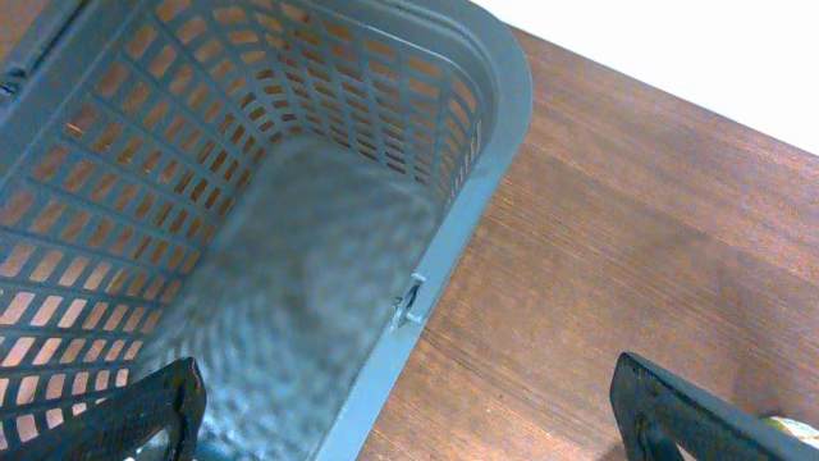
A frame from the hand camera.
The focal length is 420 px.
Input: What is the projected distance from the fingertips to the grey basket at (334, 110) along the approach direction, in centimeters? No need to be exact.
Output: Still 36 cm.
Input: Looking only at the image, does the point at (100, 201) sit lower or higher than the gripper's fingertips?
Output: The point at (100, 201) is higher in the image.
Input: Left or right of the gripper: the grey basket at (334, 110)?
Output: Left, judging by the image.
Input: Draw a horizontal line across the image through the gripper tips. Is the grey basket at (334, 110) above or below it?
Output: The grey basket at (334, 110) appears above the gripper tips in the image.
